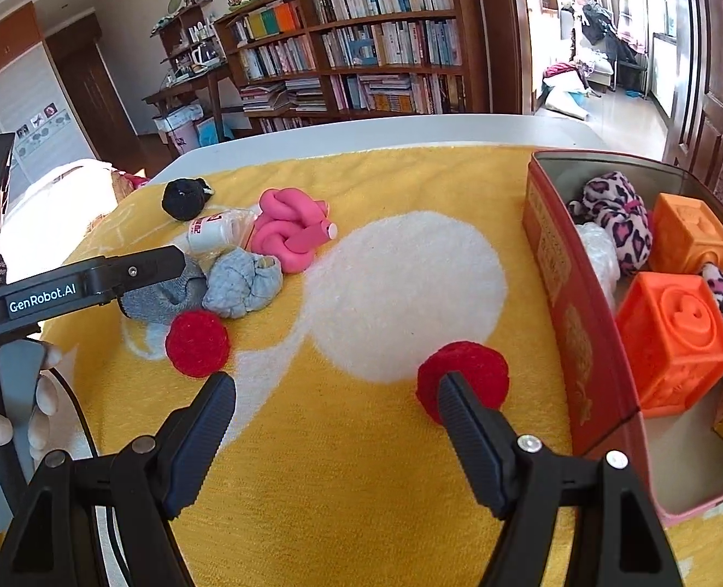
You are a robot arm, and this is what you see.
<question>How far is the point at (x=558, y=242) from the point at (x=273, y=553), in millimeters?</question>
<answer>216 mm</answer>
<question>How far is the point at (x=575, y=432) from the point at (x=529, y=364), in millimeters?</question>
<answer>48 mm</answer>
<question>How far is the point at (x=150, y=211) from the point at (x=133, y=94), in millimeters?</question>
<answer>4680 mm</answer>
